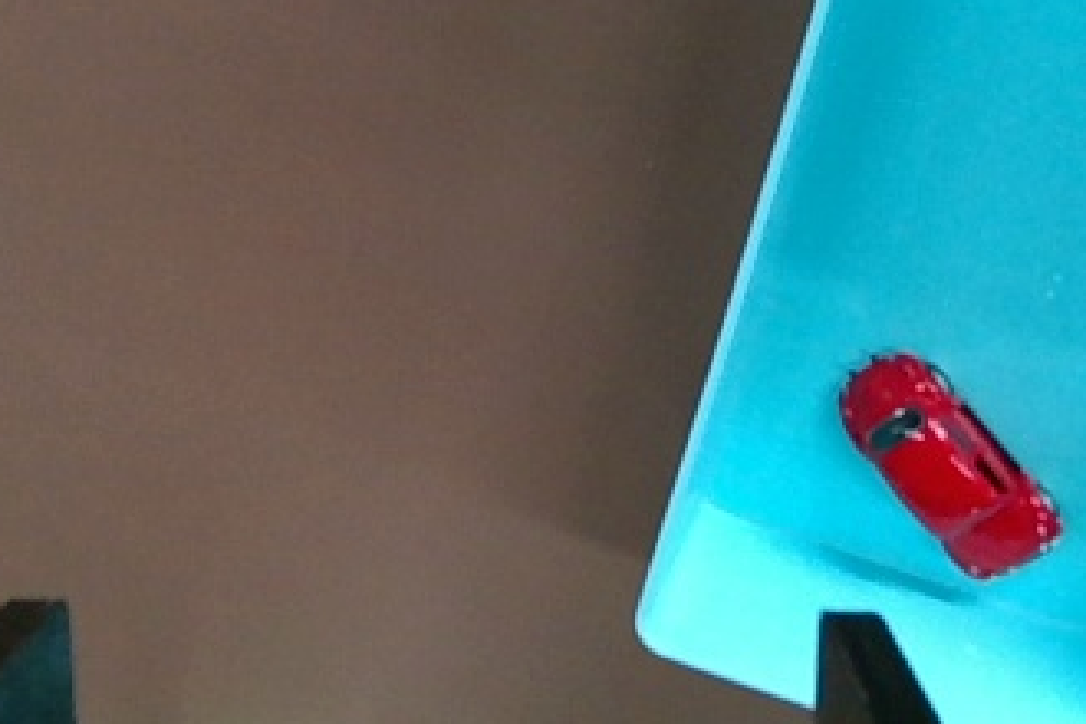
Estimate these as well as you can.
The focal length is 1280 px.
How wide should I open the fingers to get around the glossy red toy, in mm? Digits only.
41
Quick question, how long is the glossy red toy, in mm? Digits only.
96
